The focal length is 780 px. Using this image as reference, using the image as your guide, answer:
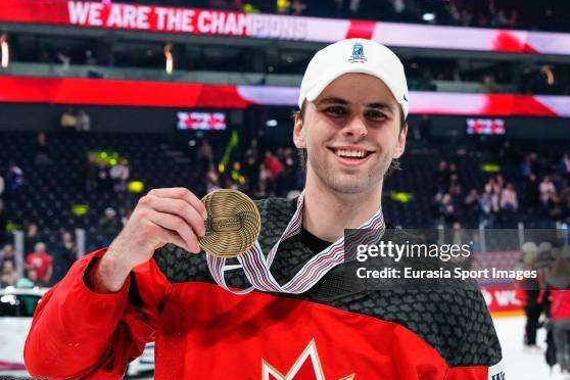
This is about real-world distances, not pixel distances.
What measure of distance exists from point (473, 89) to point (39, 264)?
14374mm

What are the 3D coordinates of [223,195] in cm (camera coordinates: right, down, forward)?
(-11, 1, 143)

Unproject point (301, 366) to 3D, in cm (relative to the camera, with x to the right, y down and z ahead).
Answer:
(3, 36, 160)

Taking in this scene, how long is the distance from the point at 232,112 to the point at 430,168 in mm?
5012

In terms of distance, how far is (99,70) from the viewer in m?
17.6

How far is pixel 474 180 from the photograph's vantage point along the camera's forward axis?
17.9 meters

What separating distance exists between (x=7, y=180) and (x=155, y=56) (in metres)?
6.01

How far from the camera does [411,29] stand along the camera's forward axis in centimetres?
2077

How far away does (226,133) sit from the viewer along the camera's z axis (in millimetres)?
18662

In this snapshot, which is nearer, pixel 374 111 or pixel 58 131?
pixel 374 111

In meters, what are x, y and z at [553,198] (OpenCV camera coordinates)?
(5.84, 0.19, 16.91)

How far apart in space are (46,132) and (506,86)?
39.6 ft

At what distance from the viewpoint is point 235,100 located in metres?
18.8

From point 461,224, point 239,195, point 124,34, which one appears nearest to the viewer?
point 239,195

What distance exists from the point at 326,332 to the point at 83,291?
506 millimetres

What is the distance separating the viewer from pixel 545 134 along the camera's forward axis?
21.4 metres

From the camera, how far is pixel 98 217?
14248 millimetres

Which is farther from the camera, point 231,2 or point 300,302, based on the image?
point 231,2

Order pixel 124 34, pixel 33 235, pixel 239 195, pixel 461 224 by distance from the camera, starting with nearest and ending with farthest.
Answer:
pixel 239 195, pixel 33 235, pixel 461 224, pixel 124 34

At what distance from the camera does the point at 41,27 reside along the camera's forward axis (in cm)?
1765

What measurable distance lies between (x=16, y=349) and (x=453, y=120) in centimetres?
1683

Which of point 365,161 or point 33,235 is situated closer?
point 365,161

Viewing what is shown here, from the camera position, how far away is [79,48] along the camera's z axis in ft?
60.0
